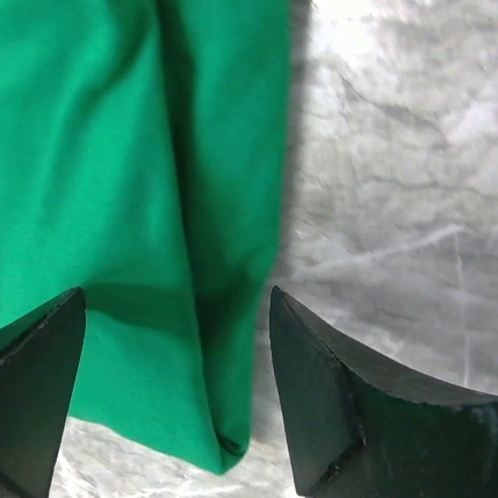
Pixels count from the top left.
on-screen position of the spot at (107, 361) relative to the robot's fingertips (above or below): below
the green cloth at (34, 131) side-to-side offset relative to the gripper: left 4.9 cm
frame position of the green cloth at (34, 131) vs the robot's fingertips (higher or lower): higher
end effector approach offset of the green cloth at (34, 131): 4.8 cm
